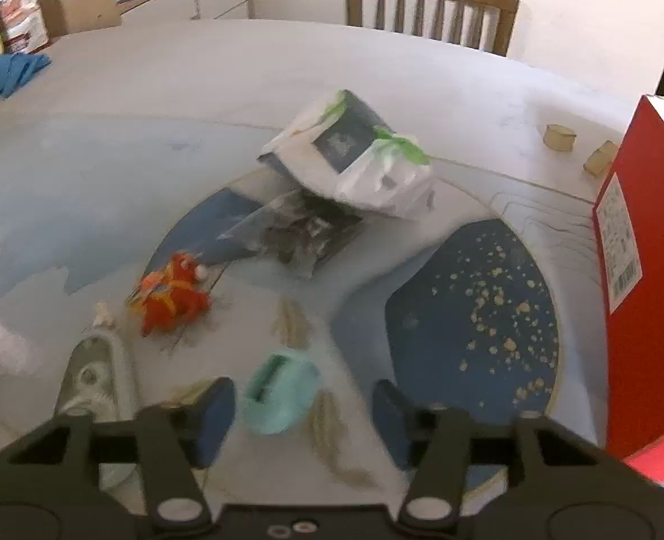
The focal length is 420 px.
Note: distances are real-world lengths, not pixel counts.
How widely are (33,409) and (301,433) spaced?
147mm

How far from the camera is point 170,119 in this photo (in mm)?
358

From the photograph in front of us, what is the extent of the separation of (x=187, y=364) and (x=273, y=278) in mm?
69

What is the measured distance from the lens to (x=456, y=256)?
0.828 feet

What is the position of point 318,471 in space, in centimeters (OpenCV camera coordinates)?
(-0.5, 8.7, 16.9)

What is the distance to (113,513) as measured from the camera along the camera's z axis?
1.91 inches

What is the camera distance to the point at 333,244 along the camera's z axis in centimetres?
23.4

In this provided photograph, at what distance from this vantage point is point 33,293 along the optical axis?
0.742 feet

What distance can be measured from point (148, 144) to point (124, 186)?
58 millimetres

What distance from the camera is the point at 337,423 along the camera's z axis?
0.184 metres

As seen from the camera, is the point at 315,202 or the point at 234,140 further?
the point at 234,140

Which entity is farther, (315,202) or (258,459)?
(315,202)

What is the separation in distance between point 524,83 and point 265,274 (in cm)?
40.5

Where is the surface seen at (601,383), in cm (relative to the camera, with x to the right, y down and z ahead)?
(15.2, 6.1, 19.5)

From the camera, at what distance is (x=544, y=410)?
0.612ft

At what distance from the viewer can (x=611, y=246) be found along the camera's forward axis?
24.0 cm

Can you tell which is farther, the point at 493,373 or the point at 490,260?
the point at 490,260

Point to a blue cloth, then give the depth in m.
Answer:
[4, 76], 0.454 m
